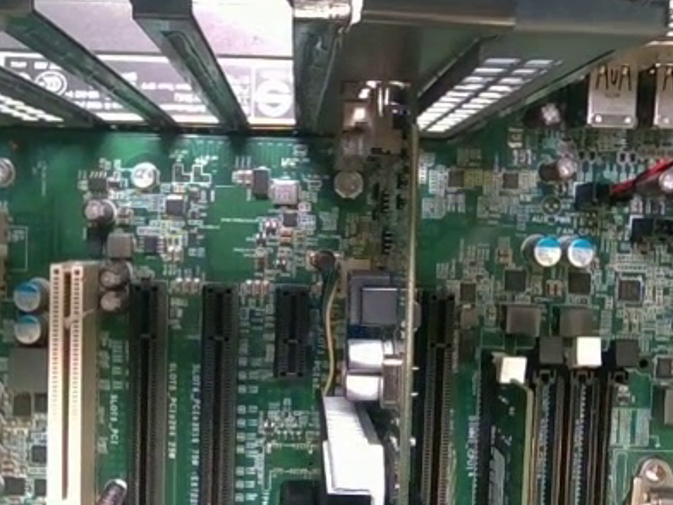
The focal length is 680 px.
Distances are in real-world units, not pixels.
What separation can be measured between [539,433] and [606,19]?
0.465ft

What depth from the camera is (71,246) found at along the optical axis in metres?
0.192

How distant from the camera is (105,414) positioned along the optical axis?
19.4cm

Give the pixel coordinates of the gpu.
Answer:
(371, 346)

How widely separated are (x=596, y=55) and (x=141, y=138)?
0.432ft

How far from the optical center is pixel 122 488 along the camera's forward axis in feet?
0.636

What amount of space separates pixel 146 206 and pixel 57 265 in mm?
30

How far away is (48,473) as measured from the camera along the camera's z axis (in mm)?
182

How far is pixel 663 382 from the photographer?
20.3cm

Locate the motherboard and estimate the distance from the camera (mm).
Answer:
(215, 206), 194 mm

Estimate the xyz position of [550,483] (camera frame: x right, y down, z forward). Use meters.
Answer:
(0.062, 0.068, 0.201)

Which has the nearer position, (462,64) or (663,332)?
(462,64)

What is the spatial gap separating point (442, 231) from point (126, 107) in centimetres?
9.4

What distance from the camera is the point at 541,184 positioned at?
0.199 metres

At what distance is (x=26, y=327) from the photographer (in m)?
0.186

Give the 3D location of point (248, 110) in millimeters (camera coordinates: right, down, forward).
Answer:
(-24, -39, 184)

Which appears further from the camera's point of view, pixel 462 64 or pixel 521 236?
pixel 521 236

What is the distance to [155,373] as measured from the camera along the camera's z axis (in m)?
0.194
